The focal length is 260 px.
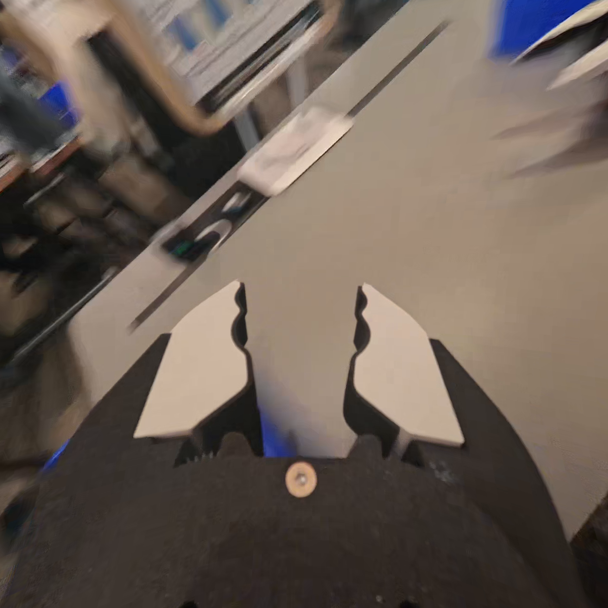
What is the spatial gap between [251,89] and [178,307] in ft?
1.254

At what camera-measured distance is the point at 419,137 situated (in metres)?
0.460

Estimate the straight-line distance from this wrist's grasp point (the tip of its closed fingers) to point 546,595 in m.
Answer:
0.124

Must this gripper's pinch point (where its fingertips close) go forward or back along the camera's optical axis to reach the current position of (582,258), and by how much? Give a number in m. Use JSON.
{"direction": "forward", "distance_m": 0.151}

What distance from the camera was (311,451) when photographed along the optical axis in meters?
0.303

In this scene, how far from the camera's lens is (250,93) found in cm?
40.1

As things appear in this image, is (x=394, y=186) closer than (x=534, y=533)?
No

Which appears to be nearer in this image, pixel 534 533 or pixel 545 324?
pixel 534 533

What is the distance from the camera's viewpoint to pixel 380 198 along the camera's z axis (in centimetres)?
42.8

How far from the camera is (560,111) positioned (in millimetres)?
388

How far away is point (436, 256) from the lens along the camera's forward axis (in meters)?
0.353

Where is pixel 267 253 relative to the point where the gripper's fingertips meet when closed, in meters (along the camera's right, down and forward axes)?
(-0.065, -0.081, 0.315)

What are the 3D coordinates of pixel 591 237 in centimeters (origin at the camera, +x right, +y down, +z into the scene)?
(34.0, -7.8, 30.1)

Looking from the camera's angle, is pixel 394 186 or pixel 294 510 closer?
pixel 294 510

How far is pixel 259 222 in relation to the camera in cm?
50.2

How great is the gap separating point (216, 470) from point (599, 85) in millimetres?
678

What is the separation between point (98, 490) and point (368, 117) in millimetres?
666

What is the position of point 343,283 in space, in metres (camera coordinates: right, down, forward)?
(0.059, -0.030, 0.383)

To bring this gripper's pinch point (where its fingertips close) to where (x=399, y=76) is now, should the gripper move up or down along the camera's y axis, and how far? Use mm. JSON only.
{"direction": "up", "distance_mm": 488}

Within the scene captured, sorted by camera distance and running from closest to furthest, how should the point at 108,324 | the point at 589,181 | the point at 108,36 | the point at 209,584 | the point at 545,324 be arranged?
1. the point at 209,584
2. the point at 545,324
3. the point at 589,181
4. the point at 108,324
5. the point at 108,36

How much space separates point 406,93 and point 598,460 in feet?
2.117

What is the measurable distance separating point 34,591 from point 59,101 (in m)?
1.732

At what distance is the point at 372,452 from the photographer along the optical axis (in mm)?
57

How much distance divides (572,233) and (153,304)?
0.655 meters

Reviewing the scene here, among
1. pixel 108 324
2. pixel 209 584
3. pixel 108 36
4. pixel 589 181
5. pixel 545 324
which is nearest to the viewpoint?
pixel 209 584

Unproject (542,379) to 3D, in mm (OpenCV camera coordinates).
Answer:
(244, 78, 261)

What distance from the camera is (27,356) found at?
5.995ft
